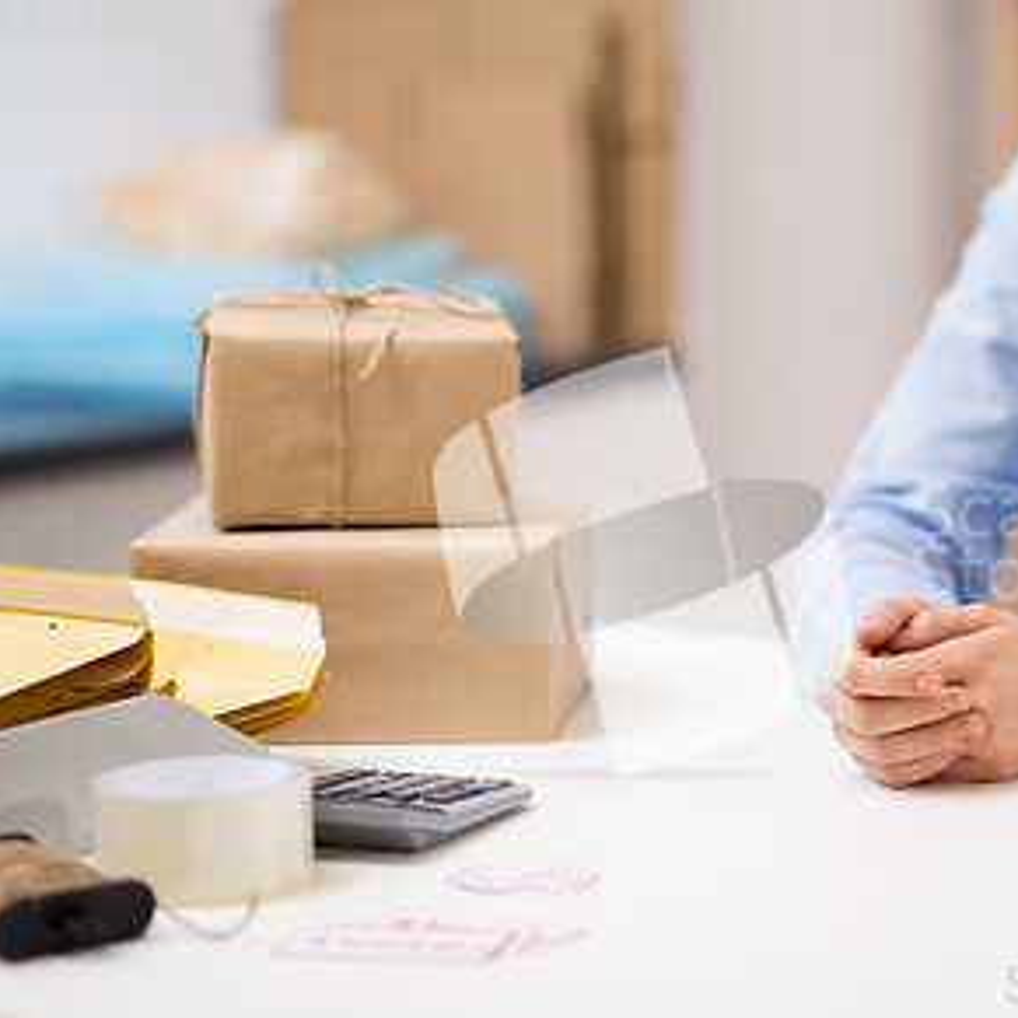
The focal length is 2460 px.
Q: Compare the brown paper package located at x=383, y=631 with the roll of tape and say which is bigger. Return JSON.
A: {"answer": "brown paper package"}
